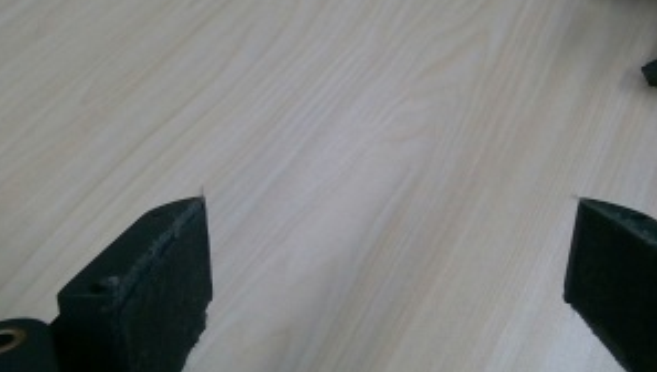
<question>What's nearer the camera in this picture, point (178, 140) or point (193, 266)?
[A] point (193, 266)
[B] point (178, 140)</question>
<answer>A</answer>
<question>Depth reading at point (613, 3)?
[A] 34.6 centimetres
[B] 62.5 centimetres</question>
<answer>A</answer>
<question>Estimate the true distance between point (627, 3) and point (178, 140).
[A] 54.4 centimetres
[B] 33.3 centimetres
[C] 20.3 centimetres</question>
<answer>B</answer>
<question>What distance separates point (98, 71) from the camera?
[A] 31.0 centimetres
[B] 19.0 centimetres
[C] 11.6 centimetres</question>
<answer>A</answer>
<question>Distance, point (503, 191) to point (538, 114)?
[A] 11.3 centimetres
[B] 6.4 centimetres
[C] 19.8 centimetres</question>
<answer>B</answer>
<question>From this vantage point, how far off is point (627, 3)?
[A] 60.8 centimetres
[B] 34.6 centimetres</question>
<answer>B</answer>
